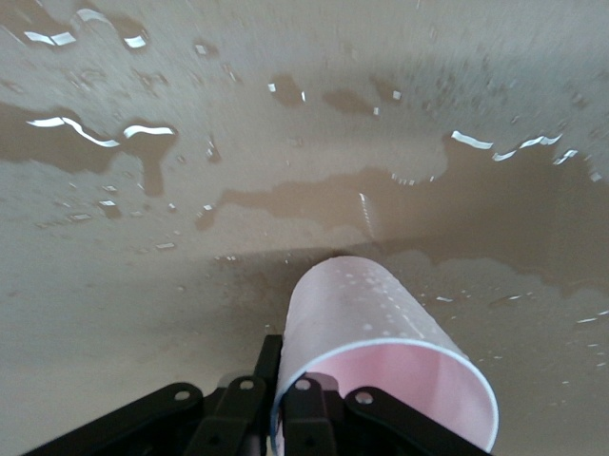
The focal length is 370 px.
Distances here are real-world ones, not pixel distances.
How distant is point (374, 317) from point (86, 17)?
17.7 centimetres

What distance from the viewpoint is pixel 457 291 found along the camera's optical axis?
0.211 m

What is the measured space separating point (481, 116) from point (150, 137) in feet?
0.529

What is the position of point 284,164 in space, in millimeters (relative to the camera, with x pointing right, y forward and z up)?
(-11, 185, 34)

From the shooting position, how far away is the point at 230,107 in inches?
6.91

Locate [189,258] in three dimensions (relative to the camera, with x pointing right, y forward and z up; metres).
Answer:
(-0.065, 0.203, -0.015)

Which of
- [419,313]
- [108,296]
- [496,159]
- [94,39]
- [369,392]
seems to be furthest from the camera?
[108,296]

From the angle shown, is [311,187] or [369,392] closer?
[369,392]

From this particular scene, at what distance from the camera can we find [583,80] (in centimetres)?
17.2

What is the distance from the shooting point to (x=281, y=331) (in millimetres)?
219

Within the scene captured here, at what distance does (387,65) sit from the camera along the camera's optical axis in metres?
0.169

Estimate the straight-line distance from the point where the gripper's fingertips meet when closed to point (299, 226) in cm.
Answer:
7.3

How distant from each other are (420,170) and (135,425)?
15.9cm

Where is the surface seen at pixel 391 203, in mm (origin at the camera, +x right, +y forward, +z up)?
(44, 193, 15)

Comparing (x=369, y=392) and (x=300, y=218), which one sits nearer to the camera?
(x=369, y=392)

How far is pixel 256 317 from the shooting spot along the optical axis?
21.6cm

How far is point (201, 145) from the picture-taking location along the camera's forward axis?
18.1 centimetres

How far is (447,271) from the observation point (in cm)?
20.7

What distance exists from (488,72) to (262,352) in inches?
6.36

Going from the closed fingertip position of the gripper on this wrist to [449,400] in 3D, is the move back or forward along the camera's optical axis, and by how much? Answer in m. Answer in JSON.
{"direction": "back", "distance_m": 0.019}

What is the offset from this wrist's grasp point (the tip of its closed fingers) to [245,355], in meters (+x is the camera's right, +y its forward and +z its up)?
(-0.028, 0.061, -0.014)

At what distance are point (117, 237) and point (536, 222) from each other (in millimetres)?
226

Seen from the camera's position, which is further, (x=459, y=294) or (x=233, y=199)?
(x=459, y=294)

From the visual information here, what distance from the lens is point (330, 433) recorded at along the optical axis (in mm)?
89

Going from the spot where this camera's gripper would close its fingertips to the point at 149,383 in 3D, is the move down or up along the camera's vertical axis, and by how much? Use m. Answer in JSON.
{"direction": "down", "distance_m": 0.034}

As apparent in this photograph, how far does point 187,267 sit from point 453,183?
149 mm

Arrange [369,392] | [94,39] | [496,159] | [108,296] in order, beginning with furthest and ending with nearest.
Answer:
[108,296] > [496,159] > [94,39] > [369,392]
